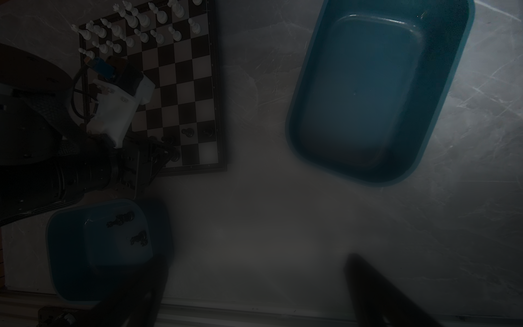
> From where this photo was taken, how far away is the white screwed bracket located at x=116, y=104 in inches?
8.3 in, roughly.
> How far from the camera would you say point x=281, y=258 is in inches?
Estimated at 12.5 in.
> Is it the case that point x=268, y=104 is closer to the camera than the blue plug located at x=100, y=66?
no
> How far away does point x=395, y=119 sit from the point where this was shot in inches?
Looks like 10.7 in.
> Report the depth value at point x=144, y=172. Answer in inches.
The camera is 8.9 in from point x=144, y=172.
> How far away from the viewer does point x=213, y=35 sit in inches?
12.7 in.
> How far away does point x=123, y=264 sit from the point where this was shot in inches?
It's about 15.4 in away.
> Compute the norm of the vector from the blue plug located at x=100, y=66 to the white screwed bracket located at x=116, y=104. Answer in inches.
Close to 1.5 in.
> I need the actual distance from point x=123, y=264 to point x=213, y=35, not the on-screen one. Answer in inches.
About 18.4 in apart.
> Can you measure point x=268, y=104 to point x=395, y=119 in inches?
Straight line: 7.7 in.
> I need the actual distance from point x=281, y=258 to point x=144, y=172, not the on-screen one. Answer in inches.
Somewhere around 9.8 in.
